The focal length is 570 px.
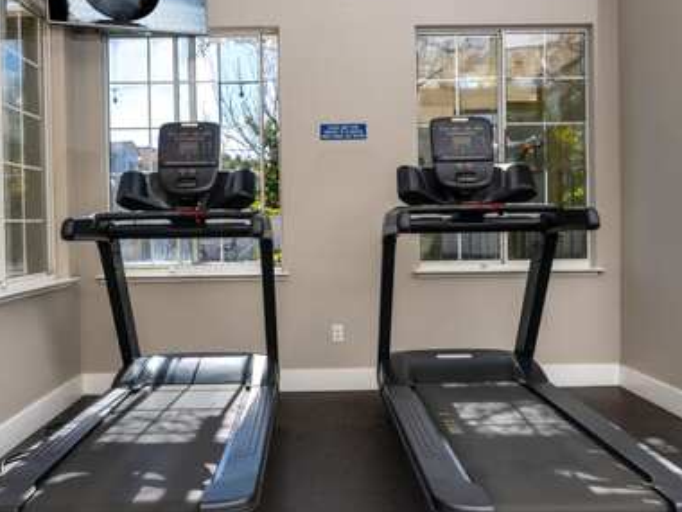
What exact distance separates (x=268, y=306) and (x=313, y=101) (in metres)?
1.55

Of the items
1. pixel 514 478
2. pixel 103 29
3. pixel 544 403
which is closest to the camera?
pixel 514 478

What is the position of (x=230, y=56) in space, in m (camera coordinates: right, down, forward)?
(-0.83, -1.49, 4.12)

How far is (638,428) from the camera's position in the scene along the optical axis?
347cm

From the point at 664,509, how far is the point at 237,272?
292cm

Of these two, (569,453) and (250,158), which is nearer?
(569,453)

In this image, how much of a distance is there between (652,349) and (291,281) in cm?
250

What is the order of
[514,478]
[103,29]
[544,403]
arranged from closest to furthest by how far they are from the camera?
[514,478] → [544,403] → [103,29]

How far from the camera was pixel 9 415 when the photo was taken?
311 centimetres

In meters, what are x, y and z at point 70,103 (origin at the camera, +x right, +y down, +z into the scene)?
(-1.96, -1.11, 3.99)

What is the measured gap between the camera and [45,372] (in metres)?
3.52

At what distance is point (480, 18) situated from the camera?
4083mm

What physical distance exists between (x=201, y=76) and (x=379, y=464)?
294 centimetres

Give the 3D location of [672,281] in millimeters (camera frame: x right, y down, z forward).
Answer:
(2109, 153, 3709)

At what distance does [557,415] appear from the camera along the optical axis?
9.61 ft

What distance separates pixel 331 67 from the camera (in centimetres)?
401

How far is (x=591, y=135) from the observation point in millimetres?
4239

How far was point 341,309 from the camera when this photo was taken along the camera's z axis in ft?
13.6

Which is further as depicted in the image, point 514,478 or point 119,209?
point 119,209

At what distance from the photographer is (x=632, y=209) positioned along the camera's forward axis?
4.07 metres

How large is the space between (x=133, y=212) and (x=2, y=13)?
1485mm

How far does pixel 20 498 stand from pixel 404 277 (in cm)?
278

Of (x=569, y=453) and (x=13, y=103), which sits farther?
(x=13, y=103)
